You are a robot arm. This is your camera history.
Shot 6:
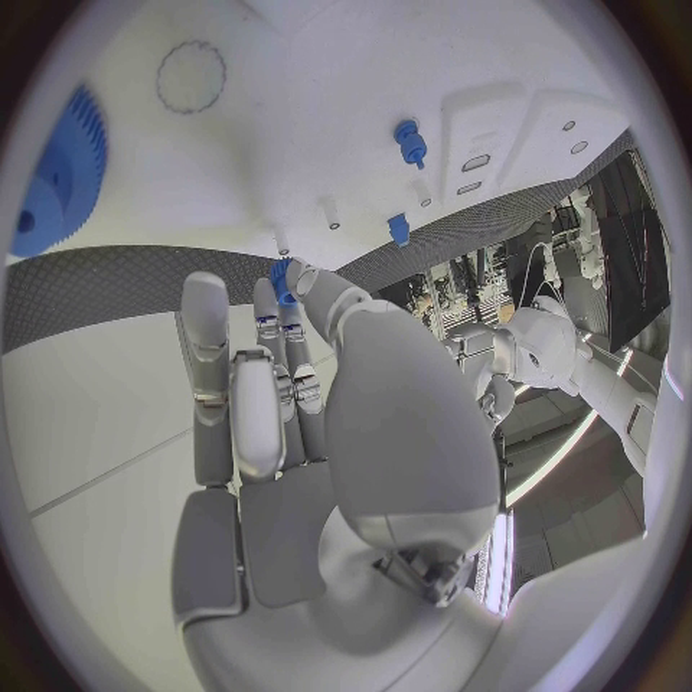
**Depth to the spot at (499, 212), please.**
23.2 cm

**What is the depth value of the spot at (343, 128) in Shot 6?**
7.4 cm

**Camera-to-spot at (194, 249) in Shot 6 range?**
11.8 cm

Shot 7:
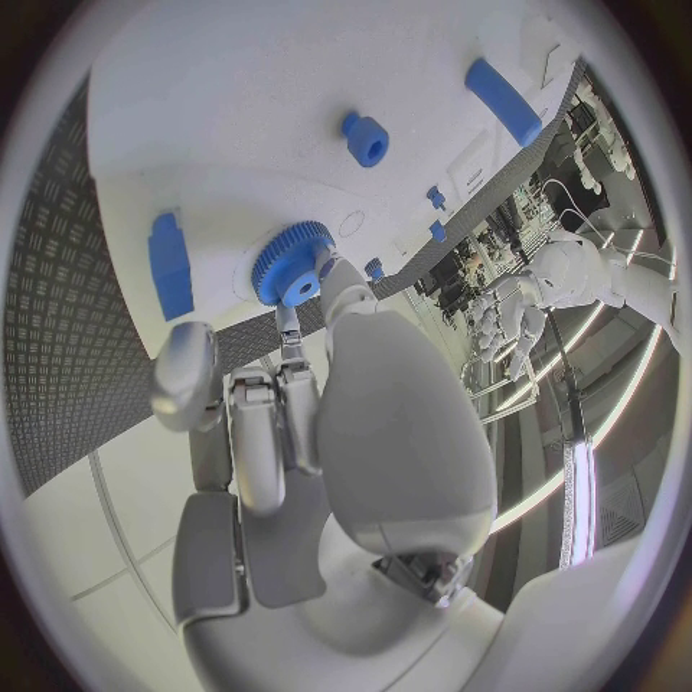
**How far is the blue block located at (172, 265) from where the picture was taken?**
4.6 cm

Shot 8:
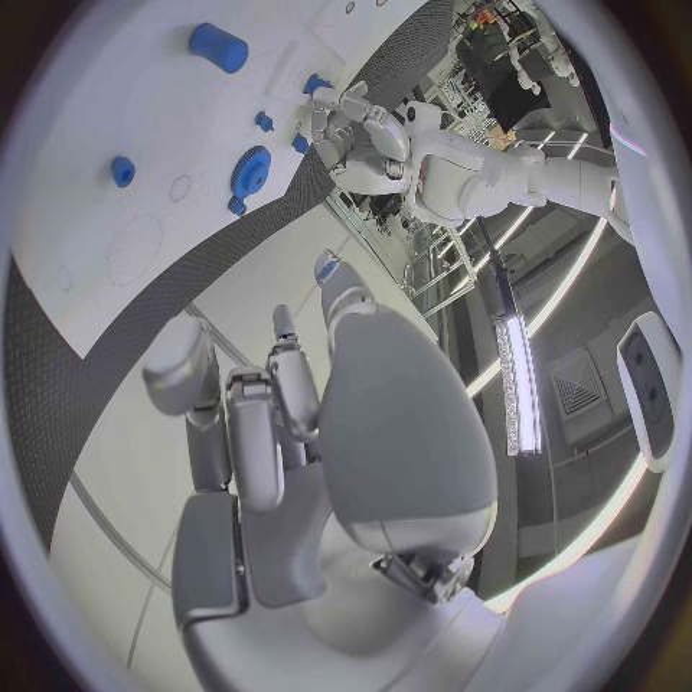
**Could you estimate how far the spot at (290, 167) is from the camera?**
29.6 cm

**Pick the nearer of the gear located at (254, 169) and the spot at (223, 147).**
The spot at (223, 147)

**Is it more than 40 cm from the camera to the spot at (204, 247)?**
Nope

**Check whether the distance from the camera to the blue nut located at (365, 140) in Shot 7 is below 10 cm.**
Yep

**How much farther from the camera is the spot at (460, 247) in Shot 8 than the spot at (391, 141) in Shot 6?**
110.2 cm

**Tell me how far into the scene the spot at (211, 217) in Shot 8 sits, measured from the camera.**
20.5 cm

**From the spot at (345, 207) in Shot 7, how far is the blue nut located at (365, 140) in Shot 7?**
7.0 cm

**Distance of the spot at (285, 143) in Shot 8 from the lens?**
22.4 cm

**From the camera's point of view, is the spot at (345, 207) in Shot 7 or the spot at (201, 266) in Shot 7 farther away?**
The spot at (345, 207) in Shot 7

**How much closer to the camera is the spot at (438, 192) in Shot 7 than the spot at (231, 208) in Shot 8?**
5.8 cm

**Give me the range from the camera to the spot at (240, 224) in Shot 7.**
7.8 cm

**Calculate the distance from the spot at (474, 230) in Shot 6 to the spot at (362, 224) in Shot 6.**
27.8 cm

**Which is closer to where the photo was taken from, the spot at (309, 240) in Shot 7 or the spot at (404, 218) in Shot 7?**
The spot at (309, 240) in Shot 7

